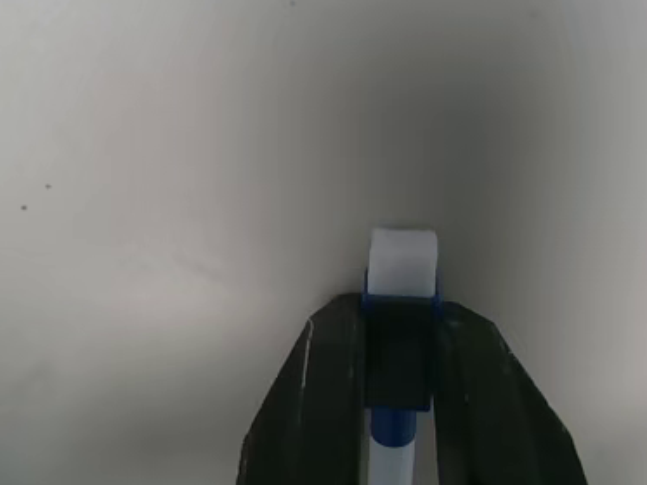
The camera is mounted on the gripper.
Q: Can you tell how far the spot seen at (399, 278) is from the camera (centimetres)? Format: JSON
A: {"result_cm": 11.9}
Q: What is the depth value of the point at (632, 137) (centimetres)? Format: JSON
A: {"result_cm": 11.7}
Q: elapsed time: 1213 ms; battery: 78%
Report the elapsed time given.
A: 1213 ms
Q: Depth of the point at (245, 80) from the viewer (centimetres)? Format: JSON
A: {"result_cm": 10.7}
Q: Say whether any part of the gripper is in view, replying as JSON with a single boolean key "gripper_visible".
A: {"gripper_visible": true}
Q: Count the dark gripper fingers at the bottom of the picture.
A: Two
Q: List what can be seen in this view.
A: A dark two-fingered gripper, a blue and white object between its fingers, and a pale surface with a few small dark specks.
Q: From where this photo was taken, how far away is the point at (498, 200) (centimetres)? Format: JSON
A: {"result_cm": 12.0}
